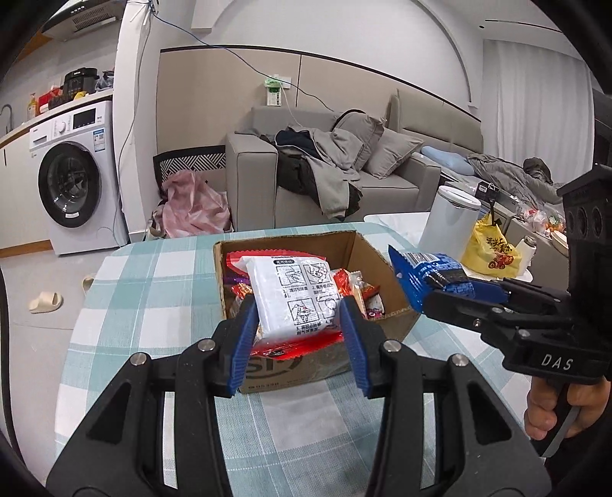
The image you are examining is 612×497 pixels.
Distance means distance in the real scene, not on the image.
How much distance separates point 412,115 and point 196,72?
2.27 m

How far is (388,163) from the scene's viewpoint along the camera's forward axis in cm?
183.0

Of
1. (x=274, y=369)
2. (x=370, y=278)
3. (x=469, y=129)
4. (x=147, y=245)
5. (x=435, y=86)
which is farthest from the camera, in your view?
(x=469, y=129)

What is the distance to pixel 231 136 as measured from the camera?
5.415 ft

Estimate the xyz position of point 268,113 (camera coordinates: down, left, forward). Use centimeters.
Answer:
(-105.0, 26.3, 176.7)

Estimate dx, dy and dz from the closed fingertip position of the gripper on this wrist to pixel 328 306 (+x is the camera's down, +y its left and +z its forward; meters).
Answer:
(0.008, -0.019, 0.014)

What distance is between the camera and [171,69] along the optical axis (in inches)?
50.44

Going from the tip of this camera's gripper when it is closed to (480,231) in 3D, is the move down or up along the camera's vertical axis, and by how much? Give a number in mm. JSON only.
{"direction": "up", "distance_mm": 69}

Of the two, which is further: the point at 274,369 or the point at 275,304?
the point at 274,369

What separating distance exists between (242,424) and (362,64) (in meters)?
2.64

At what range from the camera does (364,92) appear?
2.03 meters

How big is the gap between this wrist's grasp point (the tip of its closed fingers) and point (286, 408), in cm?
22.1

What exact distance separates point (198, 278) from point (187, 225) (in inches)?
49.93

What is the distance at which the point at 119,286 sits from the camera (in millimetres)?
387

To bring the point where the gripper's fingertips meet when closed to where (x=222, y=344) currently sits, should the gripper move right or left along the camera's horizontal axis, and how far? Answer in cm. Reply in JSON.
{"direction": "left", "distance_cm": 2.8}

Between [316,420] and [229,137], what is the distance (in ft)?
5.85

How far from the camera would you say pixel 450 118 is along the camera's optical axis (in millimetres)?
2435

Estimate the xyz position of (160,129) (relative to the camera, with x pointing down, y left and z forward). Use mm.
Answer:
(-900, 1146, 1539)

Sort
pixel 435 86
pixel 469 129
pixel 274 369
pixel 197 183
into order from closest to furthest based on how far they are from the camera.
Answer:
pixel 274 369, pixel 197 183, pixel 435 86, pixel 469 129

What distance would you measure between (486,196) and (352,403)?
1.42 metres

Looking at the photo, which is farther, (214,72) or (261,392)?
(214,72)

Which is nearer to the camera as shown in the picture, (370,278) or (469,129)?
(370,278)

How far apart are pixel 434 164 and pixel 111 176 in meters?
2.46

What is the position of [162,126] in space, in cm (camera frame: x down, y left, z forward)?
(-92.1, 112.0, 153.4)

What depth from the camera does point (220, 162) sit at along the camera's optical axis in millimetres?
1939

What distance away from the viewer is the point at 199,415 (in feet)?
0.15

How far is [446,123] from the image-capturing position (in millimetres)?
2441
